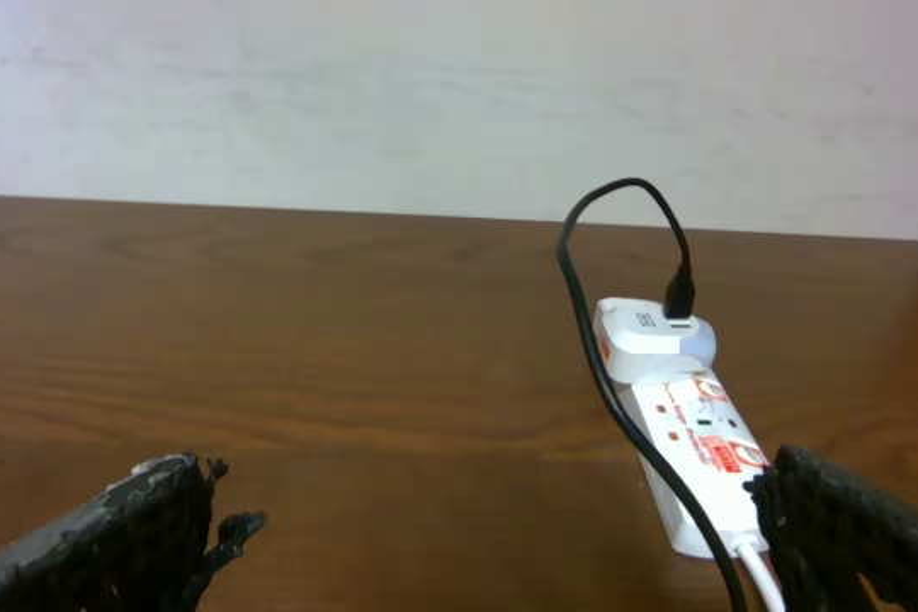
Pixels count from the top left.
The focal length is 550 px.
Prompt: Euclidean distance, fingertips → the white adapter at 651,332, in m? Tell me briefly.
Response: Around 0.262m to the white adapter at 651,332.

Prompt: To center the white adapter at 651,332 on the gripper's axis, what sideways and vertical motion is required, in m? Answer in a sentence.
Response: Go 0.105m to the right and 0.083m down.

